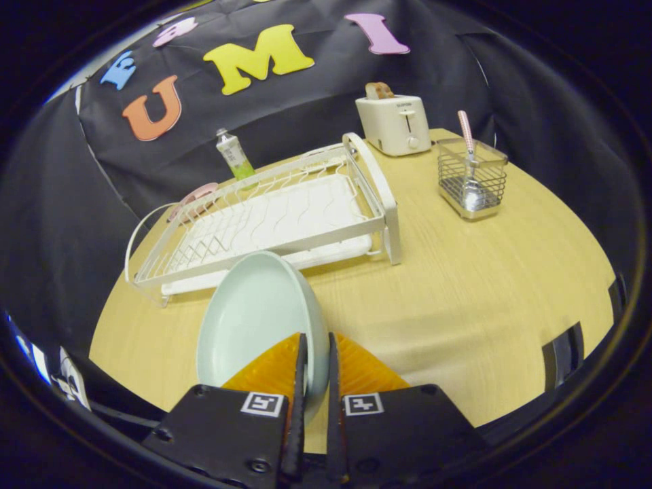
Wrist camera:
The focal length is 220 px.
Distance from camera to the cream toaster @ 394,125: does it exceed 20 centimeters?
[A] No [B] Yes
B
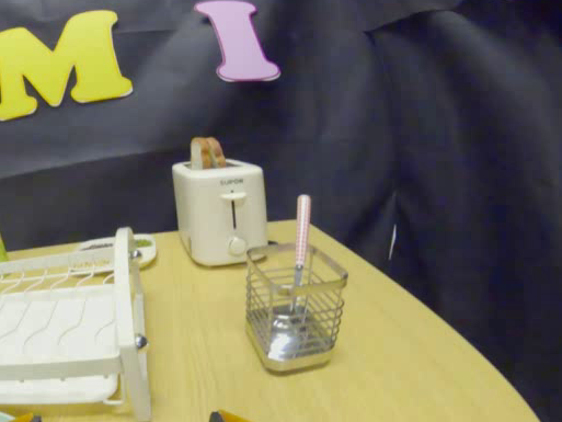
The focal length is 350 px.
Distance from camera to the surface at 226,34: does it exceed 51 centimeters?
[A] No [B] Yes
B
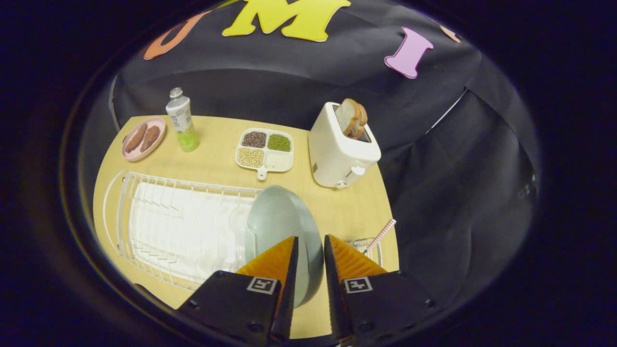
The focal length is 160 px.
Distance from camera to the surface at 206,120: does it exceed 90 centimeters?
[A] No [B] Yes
A
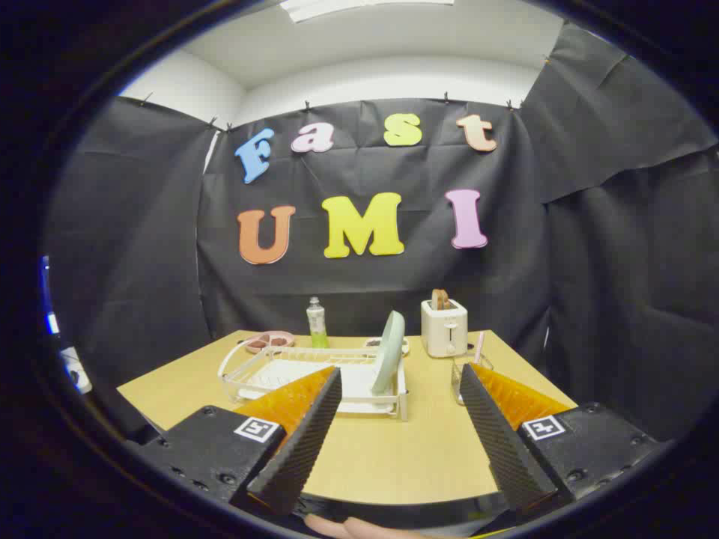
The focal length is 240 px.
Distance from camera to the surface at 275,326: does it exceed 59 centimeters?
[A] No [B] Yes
B
